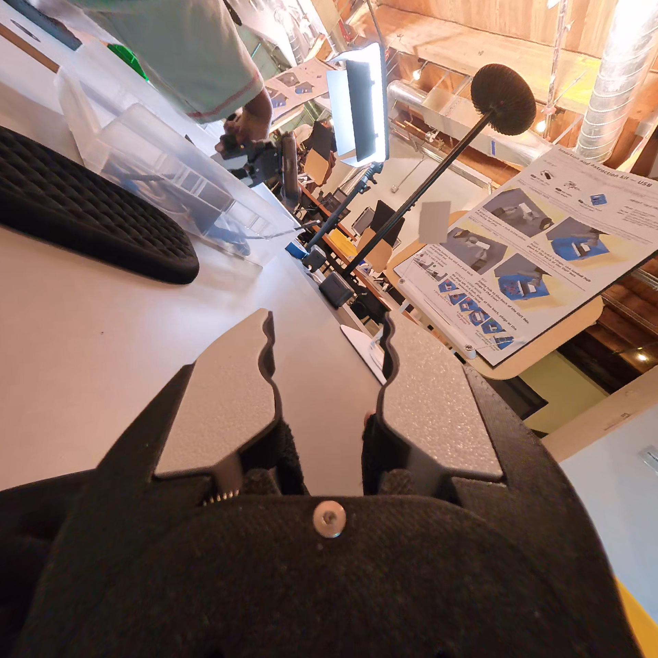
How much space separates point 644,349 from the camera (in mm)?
4958

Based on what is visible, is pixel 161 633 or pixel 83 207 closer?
pixel 161 633

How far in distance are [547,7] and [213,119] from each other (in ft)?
13.077

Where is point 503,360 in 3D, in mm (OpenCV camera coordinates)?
(300, 54, 473)

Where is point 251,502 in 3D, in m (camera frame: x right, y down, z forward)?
(-0.015, 0.033, 0.052)

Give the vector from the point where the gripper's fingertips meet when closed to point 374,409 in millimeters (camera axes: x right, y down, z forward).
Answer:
(70, 130, 273)

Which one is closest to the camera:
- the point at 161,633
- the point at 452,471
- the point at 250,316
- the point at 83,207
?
the point at 161,633

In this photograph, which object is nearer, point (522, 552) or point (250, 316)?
point (522, 552)

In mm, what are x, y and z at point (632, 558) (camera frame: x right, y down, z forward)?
(3430, 2594, 3116)

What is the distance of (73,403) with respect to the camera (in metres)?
0.140

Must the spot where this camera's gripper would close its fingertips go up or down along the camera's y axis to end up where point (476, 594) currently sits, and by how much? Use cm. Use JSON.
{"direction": "down", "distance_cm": 4.8}

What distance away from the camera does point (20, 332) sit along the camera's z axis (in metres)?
0.146

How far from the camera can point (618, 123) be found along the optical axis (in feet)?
6.619

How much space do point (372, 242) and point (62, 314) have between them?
5.745 ft

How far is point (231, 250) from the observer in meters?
0.447

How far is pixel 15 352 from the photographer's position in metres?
0.138

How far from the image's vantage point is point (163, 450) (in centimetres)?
6.5

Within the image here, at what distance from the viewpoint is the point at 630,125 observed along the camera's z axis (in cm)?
239.0

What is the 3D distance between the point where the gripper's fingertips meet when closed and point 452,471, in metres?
0.096

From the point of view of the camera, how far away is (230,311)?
0.317m

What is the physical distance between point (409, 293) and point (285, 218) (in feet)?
0.940

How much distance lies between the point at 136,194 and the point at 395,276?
1.550 ft

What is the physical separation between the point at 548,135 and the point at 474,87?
7.791 ft

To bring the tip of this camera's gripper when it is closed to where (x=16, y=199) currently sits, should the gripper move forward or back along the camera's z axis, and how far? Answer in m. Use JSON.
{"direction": "forward", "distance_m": 0.039}

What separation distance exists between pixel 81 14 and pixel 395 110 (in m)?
5.291

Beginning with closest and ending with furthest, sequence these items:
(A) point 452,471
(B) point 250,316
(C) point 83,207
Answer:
(A) point 452,471, (B) point 250,316, (C) point 83,207

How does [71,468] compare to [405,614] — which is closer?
[405,614]
